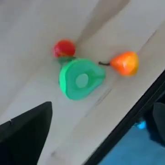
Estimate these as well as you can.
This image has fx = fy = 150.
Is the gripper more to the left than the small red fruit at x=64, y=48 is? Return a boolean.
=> false
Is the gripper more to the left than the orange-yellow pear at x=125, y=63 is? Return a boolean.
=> true
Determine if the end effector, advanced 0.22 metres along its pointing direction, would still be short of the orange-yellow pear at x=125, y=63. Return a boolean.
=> false
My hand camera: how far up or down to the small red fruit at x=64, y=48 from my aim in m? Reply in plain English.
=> Target offset 0.033 metres up.
